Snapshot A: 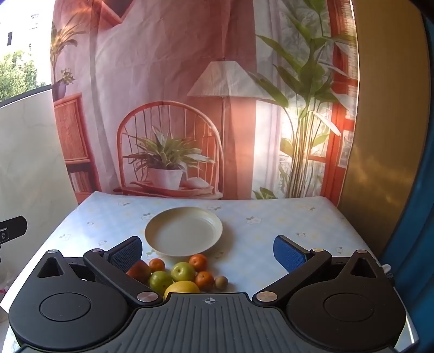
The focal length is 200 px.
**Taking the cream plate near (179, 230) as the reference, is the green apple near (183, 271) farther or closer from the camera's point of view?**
Closer.

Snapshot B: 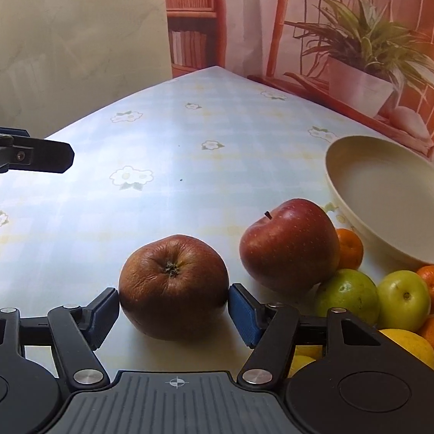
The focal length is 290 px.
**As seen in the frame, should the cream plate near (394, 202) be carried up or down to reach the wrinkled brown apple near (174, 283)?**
Down.

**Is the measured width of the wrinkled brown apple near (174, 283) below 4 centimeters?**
No.

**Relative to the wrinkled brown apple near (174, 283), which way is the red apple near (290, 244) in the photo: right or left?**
Right.

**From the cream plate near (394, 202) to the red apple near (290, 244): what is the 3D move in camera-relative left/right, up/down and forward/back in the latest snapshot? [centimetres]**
Left 17 centimeters, down 4 centimeters and back 8 centimeters.

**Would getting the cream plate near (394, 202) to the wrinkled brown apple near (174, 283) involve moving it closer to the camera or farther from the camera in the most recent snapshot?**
Closer.

